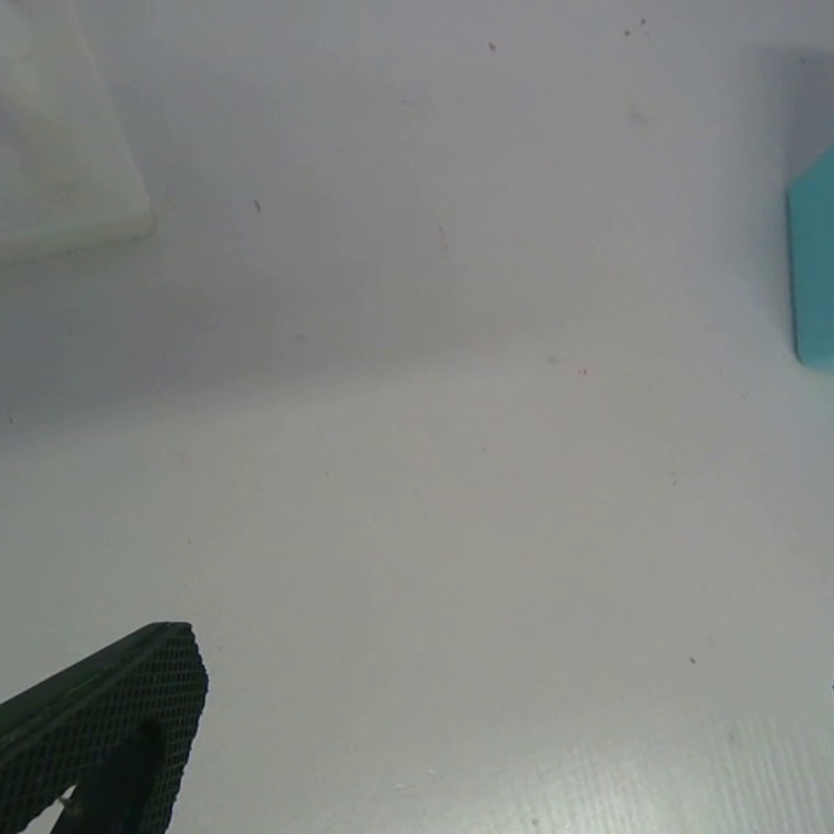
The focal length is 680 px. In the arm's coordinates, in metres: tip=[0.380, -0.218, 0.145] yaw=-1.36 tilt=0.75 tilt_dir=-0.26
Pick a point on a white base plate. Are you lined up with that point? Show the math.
White base plate: at (11, 218)
Spot straight below the gripper: (349, 612)
Offset right in the picture: about -0.100 m
Offset up in the picture: about 0.111 m
Picture right, in the arm's axes = (cos(yaw), sin(yaw)) = (cos(-1.36), sin(-1.36)) = (0.209, -0.978)
Picture up, in the arm's axes = (-sin(yaw), cos(yaw)) = (0.978, 0.209)
Move = offset right * picture right + offset up * picture up = -0.100 * (0.209, -0.978) + 0.111 * (0.978, 0.209) = (0.088, 0.121) m
Target = tip + move = (0.380, -0.218) + (0.088, 0.121) = (0.468, -0.097) m
Length of the move = sqrt(0.088^2 + 0.121^2) = 0.150 m
Lined up (within 0.02 m)? 0.150 >= 0.02, so no
